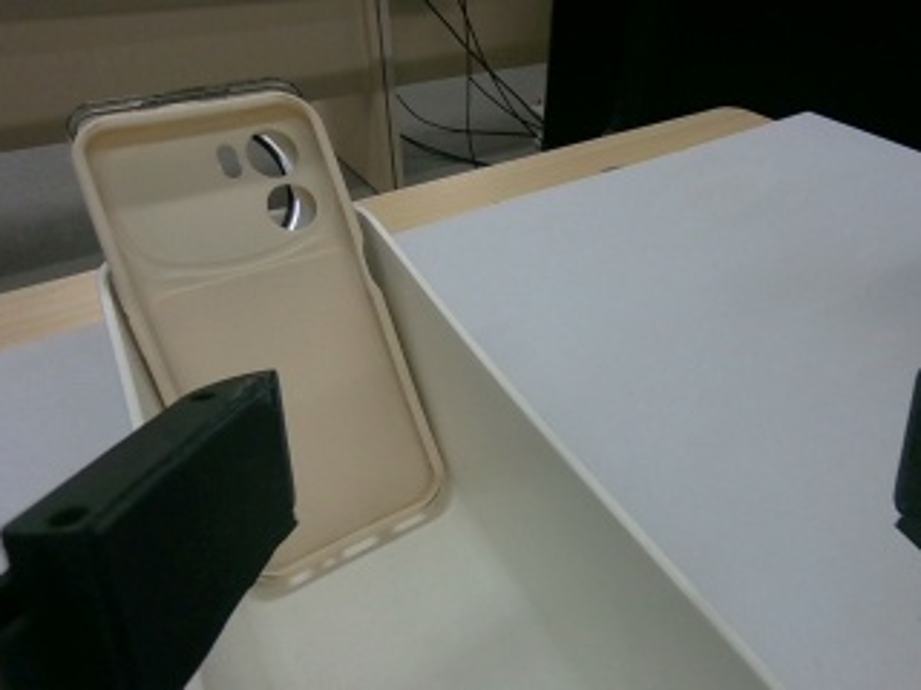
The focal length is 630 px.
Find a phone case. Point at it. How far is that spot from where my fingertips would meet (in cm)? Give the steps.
Where the fingertips would meet: pixel (596, 386), depth ≈ 11.4 cm
Phone case: pixel (211, 179), depth ≈ 22.4 cm
Ahead = object depth - fingertip depth = 22.4 - 11.4 = 11.0 cm
Right of the fingertips ≈ -12.9 cm
Down from the fingertips ≈ -6.7 cm
Distance = √(ahead² + right² + down²) = √(11.0² + (-12.9)² + (-6.7)²) = 18.2 cm
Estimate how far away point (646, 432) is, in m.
0.300
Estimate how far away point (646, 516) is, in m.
0.264
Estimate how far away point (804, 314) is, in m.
0.381
